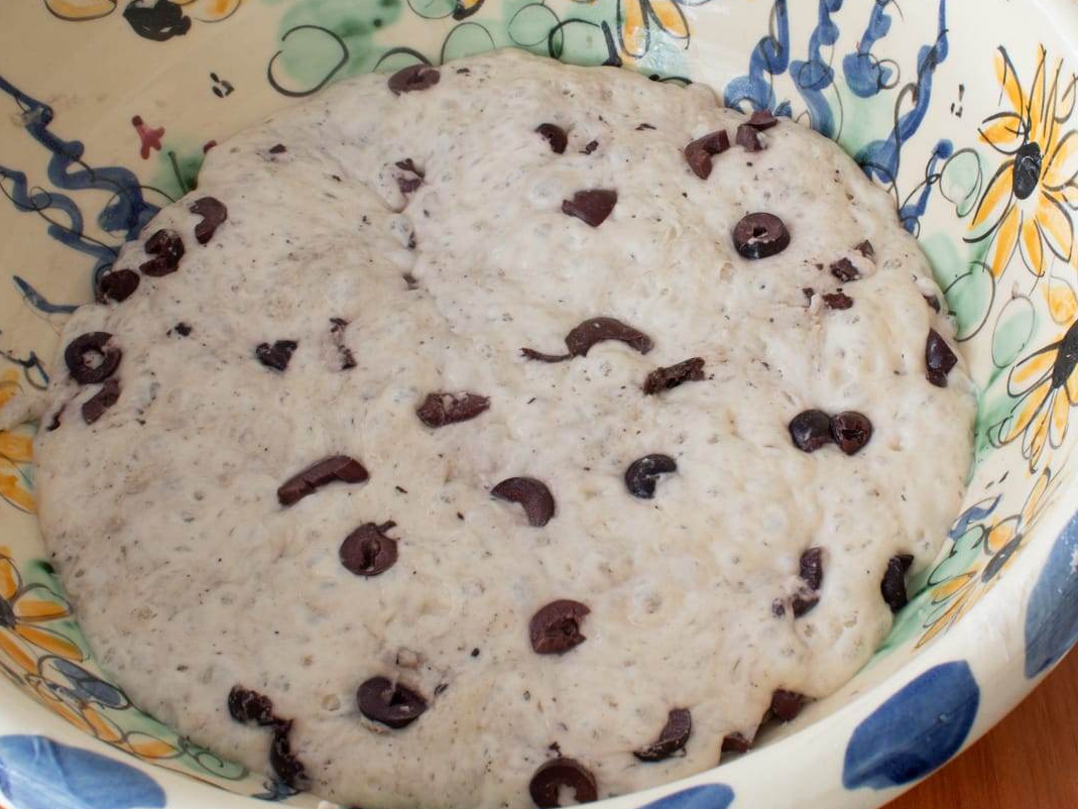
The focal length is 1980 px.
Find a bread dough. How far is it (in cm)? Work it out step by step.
Pixel: (566, 428)
Edges: (42, 511), (959, 369)
Apparent size = sqrt((959 - 42)^2 + (511 - 369)^2) = 928 px
Actual size: about 24.0 cm
Depth = focal length * actual size / apparent size = 1980 * 24.0 / 928 = 51.2 cm
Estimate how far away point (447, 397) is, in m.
0.520
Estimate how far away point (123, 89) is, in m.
0.545
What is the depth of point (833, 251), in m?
0.546
